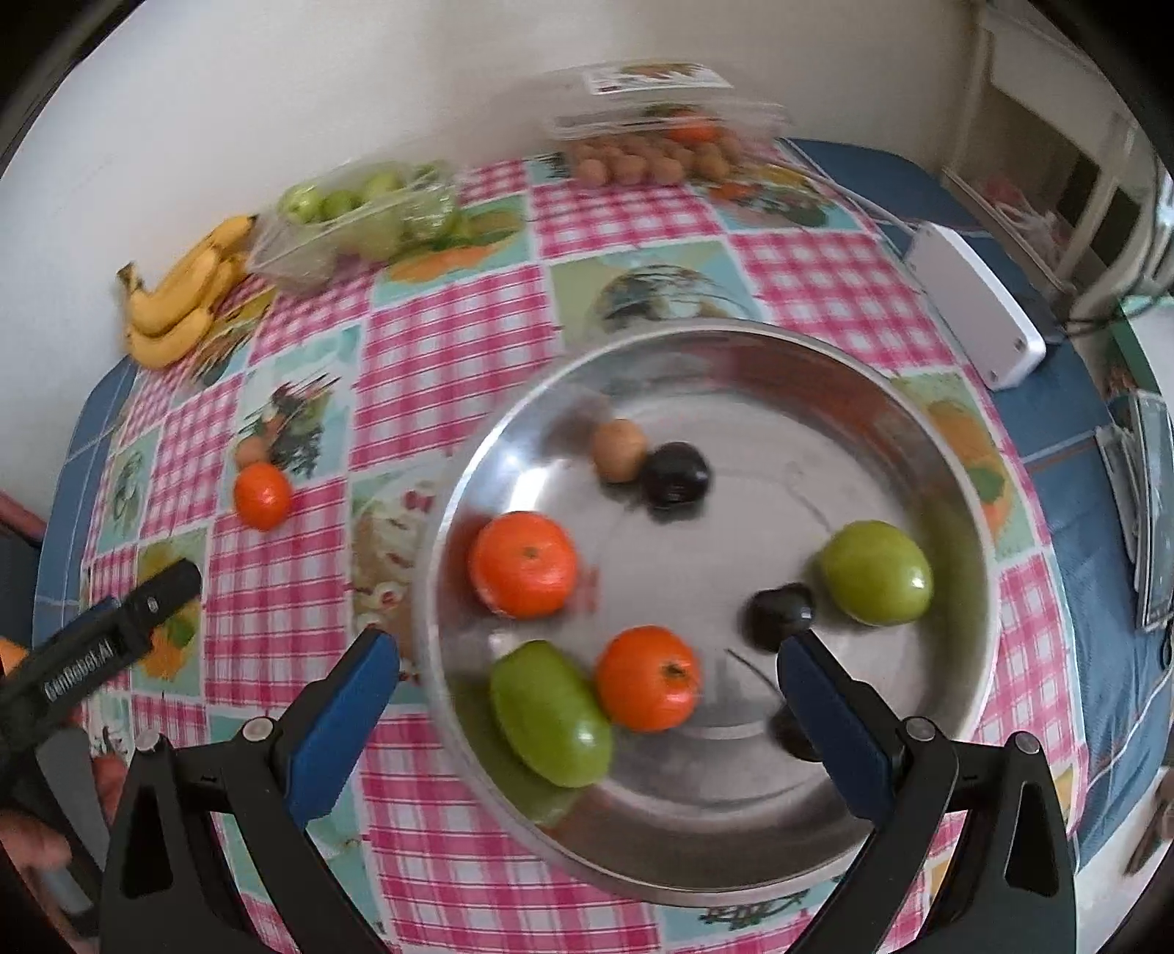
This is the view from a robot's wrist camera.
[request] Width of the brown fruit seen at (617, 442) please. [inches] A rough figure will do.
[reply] 1 in
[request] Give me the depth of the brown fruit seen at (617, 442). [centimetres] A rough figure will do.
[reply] 18 cm
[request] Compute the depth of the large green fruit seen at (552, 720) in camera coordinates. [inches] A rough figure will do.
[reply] 5 in
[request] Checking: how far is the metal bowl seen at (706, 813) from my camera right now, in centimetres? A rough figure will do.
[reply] 14 cm
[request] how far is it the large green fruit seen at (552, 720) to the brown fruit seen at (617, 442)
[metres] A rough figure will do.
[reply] 0.11 m
